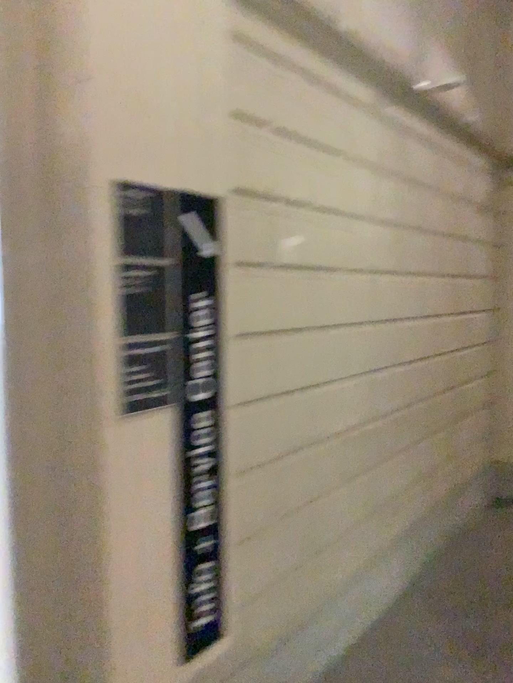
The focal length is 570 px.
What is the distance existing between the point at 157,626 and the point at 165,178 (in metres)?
1.34

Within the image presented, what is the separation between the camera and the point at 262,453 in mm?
2363

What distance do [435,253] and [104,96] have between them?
2.76 m

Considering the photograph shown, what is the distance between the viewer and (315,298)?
2635 mm

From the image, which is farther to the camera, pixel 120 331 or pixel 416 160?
pixel 416 160

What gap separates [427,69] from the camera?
332 cm

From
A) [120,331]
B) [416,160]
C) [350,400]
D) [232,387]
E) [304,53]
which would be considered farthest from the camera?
[416,160]

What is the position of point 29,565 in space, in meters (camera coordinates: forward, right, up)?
(1.55, -0.62, -0.61)

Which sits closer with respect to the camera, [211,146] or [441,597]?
[211,146]

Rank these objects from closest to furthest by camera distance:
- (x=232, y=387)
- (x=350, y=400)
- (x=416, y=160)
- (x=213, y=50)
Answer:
(x=213, y=50)
(x=232, y=387)
(x=350, y=400)
(x=416, y=160)

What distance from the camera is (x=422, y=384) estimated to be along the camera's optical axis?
371 cm

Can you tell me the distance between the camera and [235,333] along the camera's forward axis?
2176mm

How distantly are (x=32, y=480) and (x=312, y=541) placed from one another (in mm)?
1574

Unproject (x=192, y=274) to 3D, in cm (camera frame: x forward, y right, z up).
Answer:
(176, -20, 20)

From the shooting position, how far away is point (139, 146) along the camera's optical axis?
62.4 inches

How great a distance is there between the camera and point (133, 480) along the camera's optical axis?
1.62 meters

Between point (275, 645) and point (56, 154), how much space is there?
7.19ft

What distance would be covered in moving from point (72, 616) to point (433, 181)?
10.4 ft

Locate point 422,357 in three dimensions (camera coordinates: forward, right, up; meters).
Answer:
(3.68, 1.06, -0.12)

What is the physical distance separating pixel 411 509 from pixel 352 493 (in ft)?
2.99

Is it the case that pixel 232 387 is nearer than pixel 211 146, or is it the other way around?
pixel 211 146

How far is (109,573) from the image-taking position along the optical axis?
5.19ft

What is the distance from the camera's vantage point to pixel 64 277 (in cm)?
157
